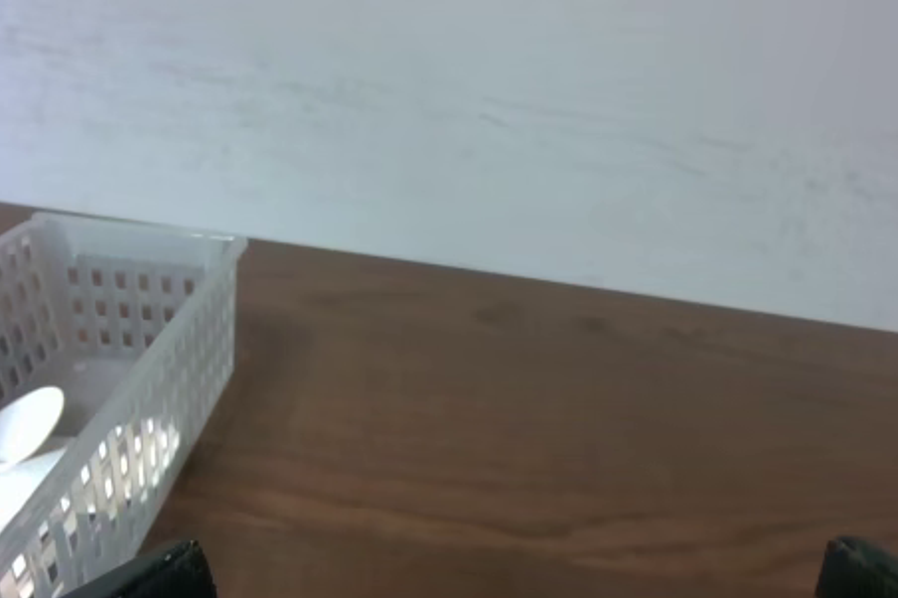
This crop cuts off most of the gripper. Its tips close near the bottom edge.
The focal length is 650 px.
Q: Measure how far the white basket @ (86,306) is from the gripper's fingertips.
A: 38.5 cm.
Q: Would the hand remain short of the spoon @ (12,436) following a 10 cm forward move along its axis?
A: Yep.
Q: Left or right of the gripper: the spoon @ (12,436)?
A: Left.
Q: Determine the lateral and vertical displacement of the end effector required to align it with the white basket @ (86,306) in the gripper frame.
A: Left 25.1 cm, then down 6.1 cm.
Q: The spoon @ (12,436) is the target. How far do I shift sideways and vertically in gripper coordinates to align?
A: Left 24.6 cm, then down 9.8 cm.
